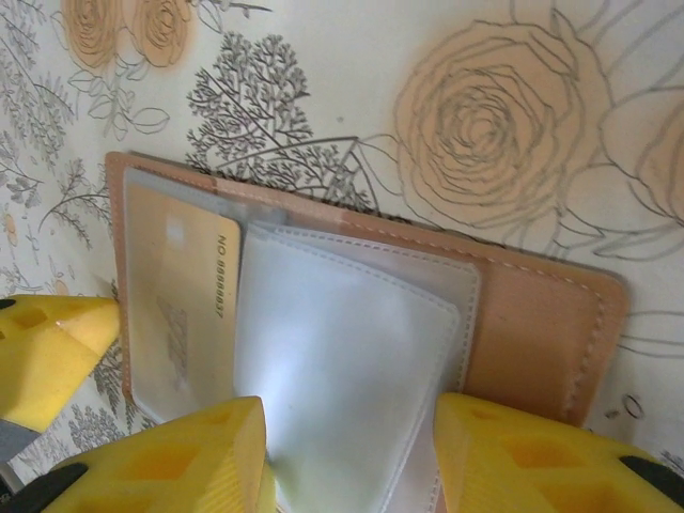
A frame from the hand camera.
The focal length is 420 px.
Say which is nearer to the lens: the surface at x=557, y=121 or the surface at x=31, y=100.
the surface at x=557, y=121

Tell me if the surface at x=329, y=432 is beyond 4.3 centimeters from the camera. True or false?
true

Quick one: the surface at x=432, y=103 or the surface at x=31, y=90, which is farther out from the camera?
the surface at x=31, y=90

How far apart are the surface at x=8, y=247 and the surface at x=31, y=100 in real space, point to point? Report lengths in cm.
approx. 9.5 centimeters

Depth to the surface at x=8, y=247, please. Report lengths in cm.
approx. 23.2 centimeters

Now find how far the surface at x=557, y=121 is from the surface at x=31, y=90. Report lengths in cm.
approx. 21.1 centimeters

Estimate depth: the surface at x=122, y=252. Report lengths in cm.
approx. 16.1 centimeters

